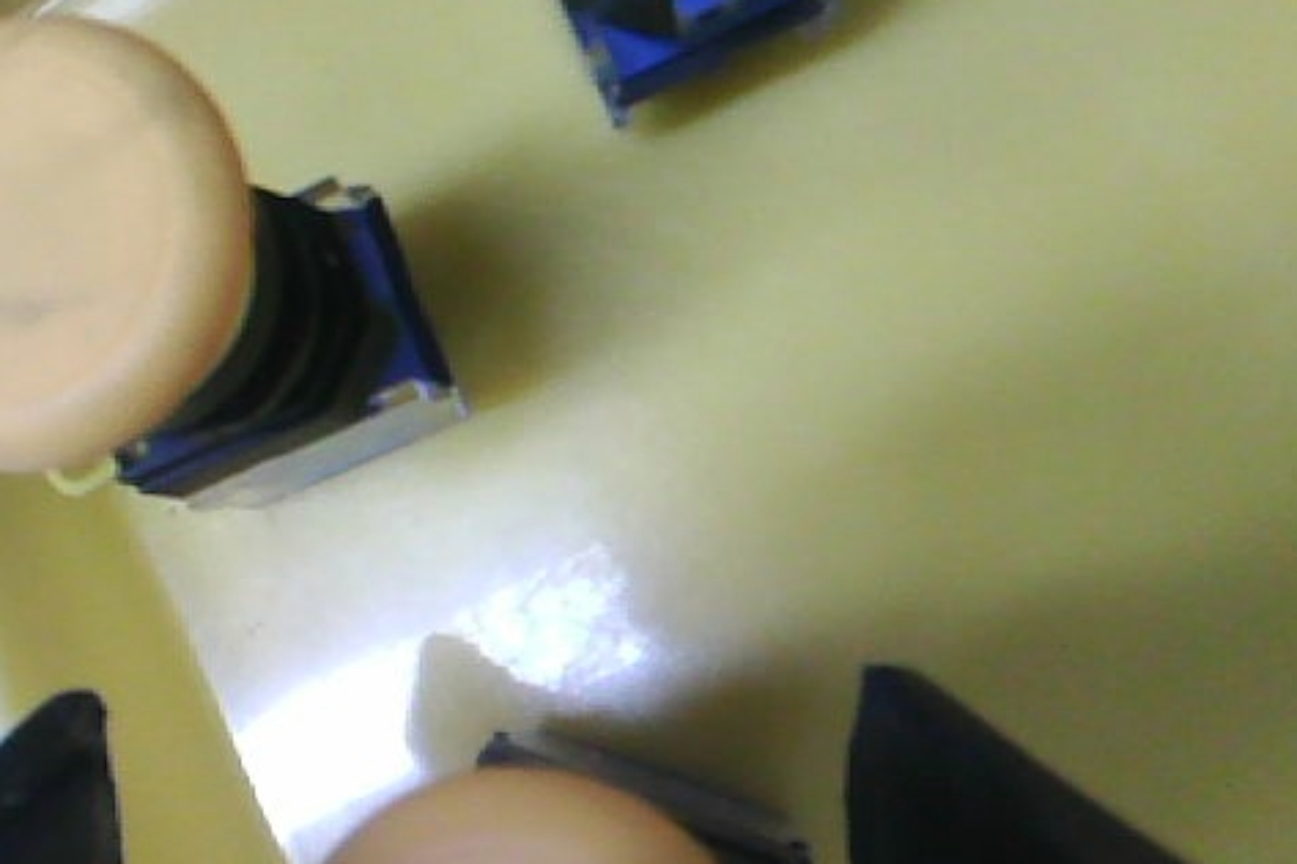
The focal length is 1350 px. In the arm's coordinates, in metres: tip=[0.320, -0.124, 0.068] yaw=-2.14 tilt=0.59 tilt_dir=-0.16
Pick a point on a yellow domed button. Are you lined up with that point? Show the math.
Yellow domed button: pixel (37, 215)
Where the gripper would land: (505, 786)
Offset right in the image: about -0.032 m
Offset up in the image: about 0.047 m
Image right, in the arm's axes = (cos(yaw), sin(yaw)) = (cos(-2.14), sin(-2.14)) = (-0.539, -0.842)
Image up, in the arm's axes = (-sin(yaw), cos(yaw)) = (0.842, -0.539)
Move = offset right * image right + offset up * image up = -0.032 * (-0.539, -0.842) + 0.047 * (0.842, -0.539) = (0.057, 0.002) m
New position = tip + move = (0.320, -0.124) + (0.057, 0.002) = (0.377, -0.122) m
Distance to move = sqrt(0.057^2 + 0.002^2) = 0.057 m
Lined up (within 0.02 m)? 0.057 >= 0.02, so no
